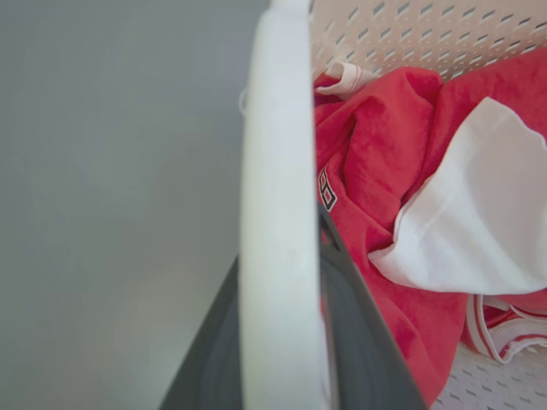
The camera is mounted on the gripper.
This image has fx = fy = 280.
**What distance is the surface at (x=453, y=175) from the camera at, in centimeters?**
About 12.7 cm.

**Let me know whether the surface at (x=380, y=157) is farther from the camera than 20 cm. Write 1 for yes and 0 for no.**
0

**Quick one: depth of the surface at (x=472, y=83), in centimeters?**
Approximately 12.8 cm.

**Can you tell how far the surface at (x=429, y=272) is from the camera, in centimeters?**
13.2 cm, roughly.

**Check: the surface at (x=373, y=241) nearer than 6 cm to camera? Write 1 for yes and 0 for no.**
0

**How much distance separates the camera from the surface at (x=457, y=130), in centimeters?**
I'd estimate 12.7 cm.

